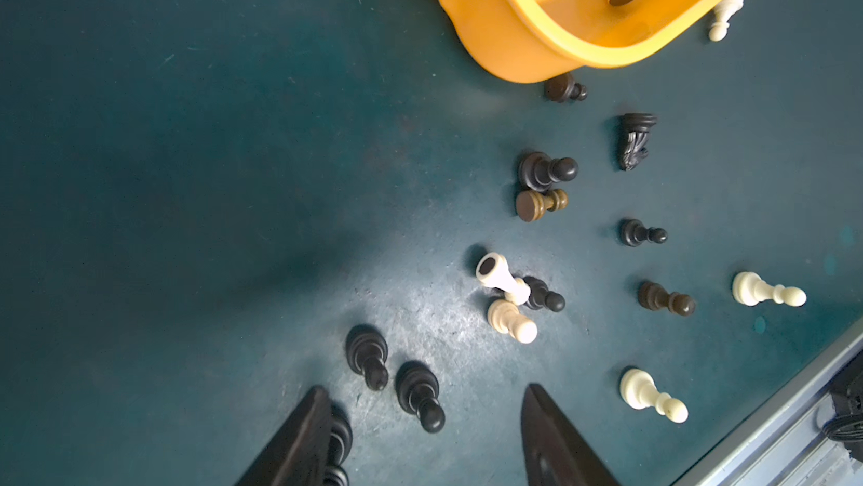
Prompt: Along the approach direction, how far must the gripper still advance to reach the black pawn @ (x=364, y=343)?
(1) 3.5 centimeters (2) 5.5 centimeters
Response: 2

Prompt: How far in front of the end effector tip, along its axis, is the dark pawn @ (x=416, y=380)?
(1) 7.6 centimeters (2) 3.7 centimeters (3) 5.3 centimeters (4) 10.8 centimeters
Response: 3

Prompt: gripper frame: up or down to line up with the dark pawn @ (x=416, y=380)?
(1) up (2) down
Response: 2

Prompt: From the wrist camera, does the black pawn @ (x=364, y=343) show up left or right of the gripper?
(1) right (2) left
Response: 2

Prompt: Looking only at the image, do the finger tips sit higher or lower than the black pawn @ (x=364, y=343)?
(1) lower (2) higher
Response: 1

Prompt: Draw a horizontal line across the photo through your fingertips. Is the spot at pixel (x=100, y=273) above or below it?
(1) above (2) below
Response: 1

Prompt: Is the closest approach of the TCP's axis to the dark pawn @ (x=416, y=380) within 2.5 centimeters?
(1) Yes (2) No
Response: 2

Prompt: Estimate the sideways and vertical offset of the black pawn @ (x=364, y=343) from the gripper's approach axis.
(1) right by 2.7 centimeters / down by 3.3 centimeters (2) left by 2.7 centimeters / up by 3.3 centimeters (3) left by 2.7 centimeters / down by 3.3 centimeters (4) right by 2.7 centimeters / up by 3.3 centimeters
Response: 3

